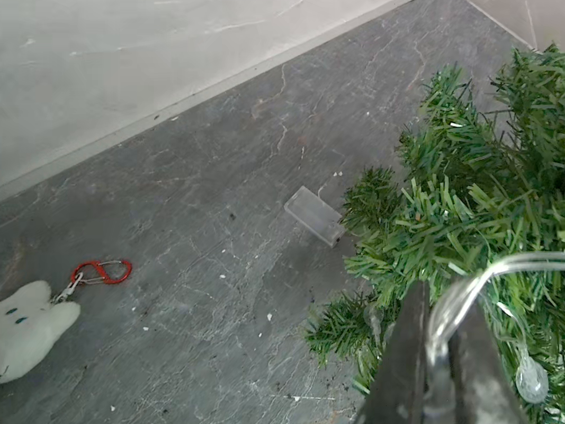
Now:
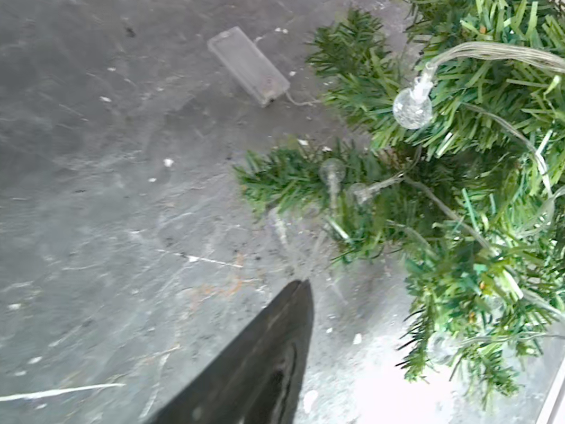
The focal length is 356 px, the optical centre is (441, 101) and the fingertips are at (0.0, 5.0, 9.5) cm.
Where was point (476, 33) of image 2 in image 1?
[413, 220]
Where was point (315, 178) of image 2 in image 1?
[361, 323]
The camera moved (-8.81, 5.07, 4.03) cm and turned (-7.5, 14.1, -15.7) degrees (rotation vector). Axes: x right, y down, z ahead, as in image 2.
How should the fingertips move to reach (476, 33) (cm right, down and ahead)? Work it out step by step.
In image 1: (413, 220)
Lens distortion: small
Corrected for the turn = (413, 220) rotated by (7.5, -14.1, 15.7) degrees = (298, 152)
Shift in x = 298 - 476 = -178 px
Pixels from centre = 298 - 441 = -143 px
Depth = (focal length · move right - pixels from centre · move ahead) / shift = (356 · (-8.81) - (-143) · 4.03) / (-178) = (-3136.36 - (-576.29)) / (-178) = -2560.07 / (-178) = 14.4 cm
Right of the camera ≈ 1.4 cm
Down from the camera ≈ -2.6 cm
Offset = (right, down, depth) - fingertips = (1.4, -2.6, 14.4) - (0.0, 5.0, 9.5) = (1.4, -7.6, 4.9) cm
Would the fingertips close on that exact spot? no
